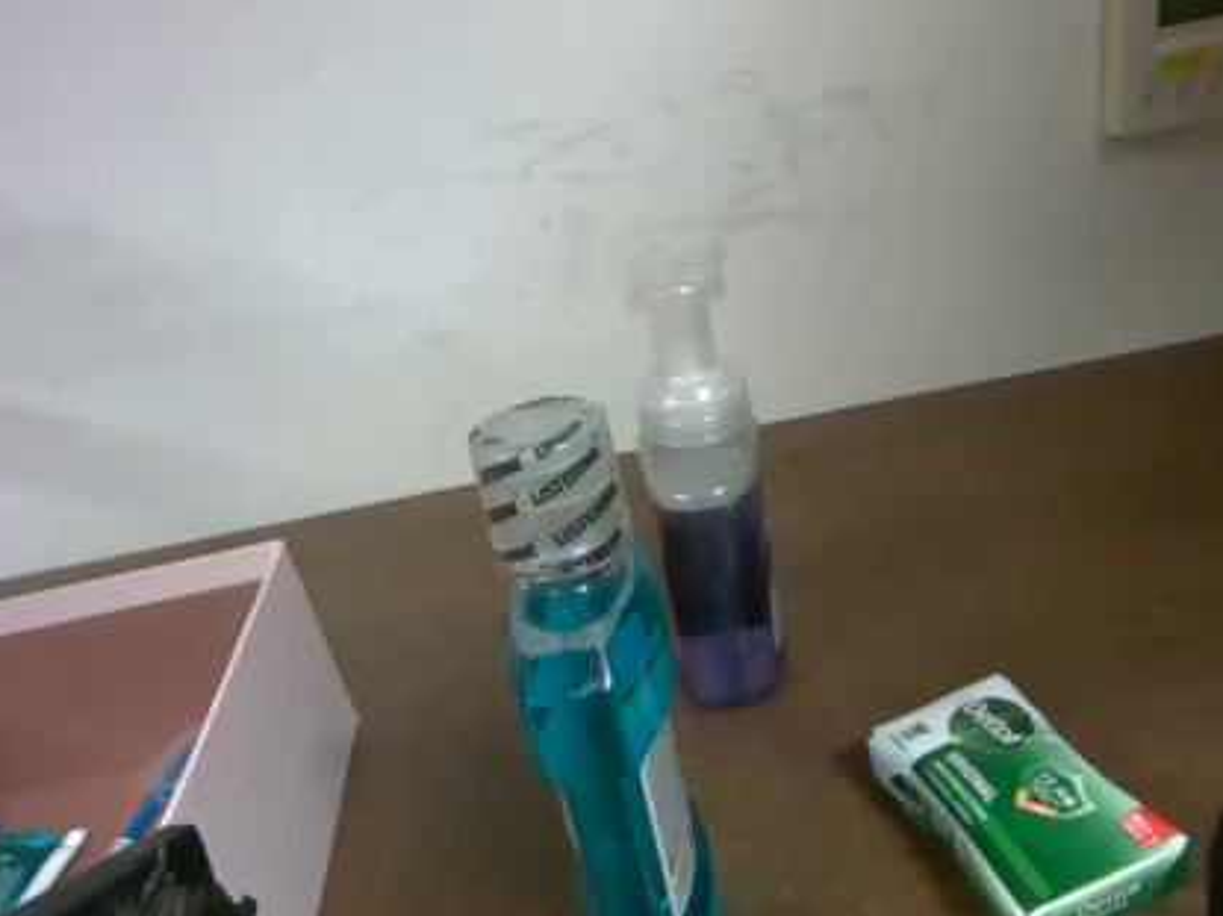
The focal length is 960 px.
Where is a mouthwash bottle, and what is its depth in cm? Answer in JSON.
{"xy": [584, 631], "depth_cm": 21.3}
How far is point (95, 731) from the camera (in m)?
0.401
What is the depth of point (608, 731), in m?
0.215
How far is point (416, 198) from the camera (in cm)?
54.8
